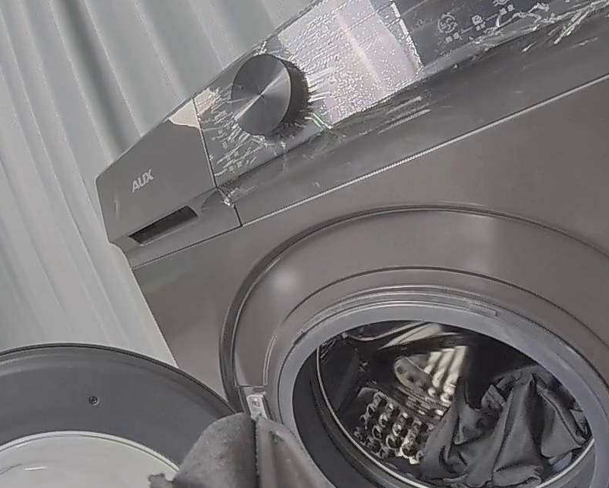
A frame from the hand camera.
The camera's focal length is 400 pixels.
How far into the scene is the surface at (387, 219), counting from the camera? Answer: The depth of the surface at (387, 219) is 28.0 cm.
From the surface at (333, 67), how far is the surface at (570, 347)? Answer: The segment joining the surface at (333, 67) and the surface at (570, 347) has a length of 24.3 cm.
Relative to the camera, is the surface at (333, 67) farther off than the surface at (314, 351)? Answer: No
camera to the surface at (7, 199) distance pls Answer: The depth at the surface at (7, 199) is 163.9 cm.
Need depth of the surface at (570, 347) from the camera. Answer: The surface at (570, 347) sits 24.6 cm from the camera.
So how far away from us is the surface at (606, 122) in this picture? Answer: In camera coordinates, the surface at (606, 122) has a depth of 18.8 cm.
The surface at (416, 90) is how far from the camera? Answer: From the viewpoint of this photo, the surface at (416, 90) is 22.8 cm away.
